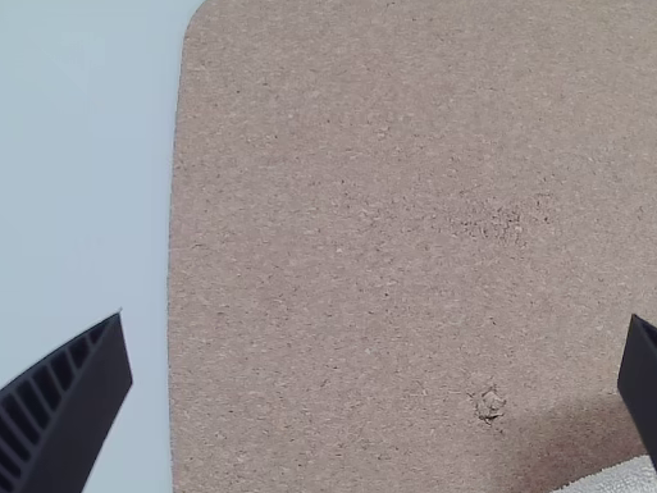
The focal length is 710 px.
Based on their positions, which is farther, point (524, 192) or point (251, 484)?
point (524, 192)

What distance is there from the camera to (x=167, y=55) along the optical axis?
28.7cm

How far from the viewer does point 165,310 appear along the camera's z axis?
0.868 ft

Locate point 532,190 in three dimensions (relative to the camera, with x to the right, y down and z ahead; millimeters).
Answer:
(82, -23, 276)

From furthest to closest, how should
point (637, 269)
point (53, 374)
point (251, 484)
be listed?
1. point (637, 269)
2. point (251, 484)
3. point (53, 374)

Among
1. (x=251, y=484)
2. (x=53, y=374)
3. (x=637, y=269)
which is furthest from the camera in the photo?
(x=637, y=269)

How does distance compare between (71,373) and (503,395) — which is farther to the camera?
(503,395)

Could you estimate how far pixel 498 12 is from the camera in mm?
294

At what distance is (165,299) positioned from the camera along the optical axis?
26.6 cm

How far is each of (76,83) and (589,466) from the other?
0.269 metres

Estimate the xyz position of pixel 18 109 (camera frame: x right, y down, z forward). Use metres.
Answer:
(-0.141, -0.062, 0.281)

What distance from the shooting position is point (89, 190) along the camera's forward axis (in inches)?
10.79

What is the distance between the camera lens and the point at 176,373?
259 mm

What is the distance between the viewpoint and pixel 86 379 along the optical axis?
0.112m

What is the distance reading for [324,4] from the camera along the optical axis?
0.292 metres

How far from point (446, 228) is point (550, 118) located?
6.8cm

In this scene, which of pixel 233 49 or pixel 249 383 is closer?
pixel 249 383

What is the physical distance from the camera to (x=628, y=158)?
0.280 m

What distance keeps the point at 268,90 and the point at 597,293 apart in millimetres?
157

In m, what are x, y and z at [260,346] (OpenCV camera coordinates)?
(-0.026, 0.037, 0.261)

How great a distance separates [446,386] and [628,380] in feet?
0.443

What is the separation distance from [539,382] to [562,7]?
0.171m

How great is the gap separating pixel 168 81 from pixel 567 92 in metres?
0.171
